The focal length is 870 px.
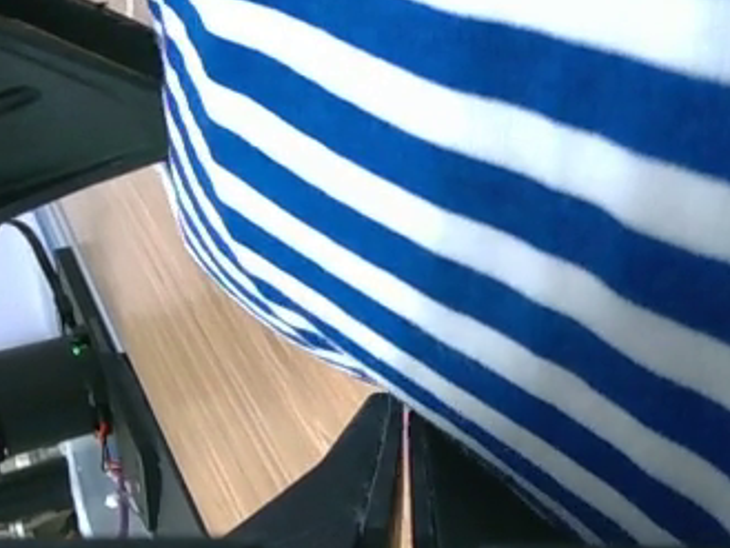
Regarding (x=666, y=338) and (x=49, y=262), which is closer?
(x=666, y=338)

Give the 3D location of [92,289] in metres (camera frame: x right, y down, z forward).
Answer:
(-0.170, 0.010, 0.553)

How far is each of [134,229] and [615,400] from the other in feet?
1.099

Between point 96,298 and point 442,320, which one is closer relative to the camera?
point 442,320

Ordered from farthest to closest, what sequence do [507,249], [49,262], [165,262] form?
[49,262] → [165,262] → [507,249]

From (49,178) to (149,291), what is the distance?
189mm

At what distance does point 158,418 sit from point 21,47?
28.7 centimetres

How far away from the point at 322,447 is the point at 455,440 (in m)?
0.128

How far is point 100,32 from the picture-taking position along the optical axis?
22.0cm

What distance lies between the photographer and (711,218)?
0.067 meters

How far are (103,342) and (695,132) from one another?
49.6cm

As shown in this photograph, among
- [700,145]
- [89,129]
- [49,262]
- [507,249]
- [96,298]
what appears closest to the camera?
[700,145]

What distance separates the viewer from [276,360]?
9.90 inches

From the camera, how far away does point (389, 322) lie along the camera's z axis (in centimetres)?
11.1

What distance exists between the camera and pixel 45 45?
7.60 inches

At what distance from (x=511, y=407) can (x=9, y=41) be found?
0.478 ft

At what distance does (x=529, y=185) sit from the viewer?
83 mm

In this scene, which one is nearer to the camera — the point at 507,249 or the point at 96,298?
the point at 507,249

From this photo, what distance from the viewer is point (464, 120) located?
0.088 meters

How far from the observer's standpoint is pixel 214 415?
337 mm

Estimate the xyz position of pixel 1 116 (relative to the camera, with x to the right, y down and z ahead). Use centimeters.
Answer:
(-8.0, -3.5, 19.8)

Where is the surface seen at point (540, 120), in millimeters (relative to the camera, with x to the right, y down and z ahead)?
(16, -14, 80)

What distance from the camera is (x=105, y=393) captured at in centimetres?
51.4
